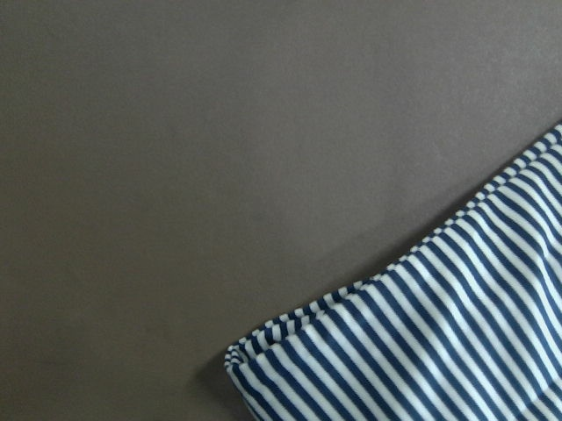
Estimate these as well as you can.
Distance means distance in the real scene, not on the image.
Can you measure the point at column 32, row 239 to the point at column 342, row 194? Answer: approx. 125 millimeters
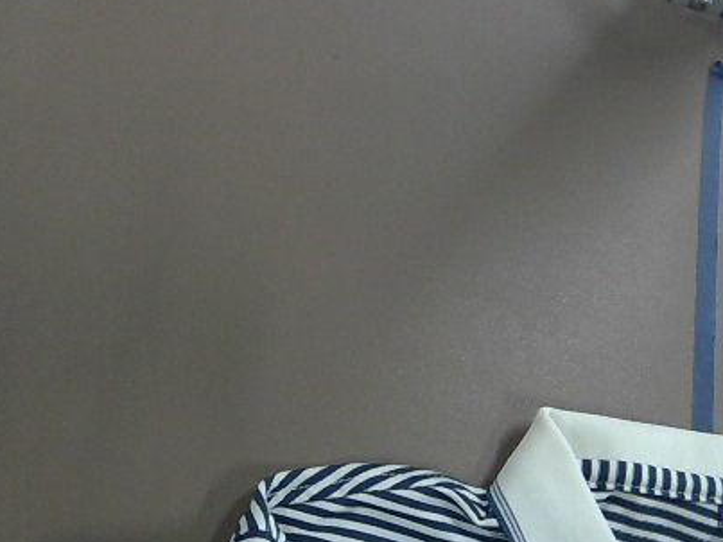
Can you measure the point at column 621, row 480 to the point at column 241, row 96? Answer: approx. 222 millimeters
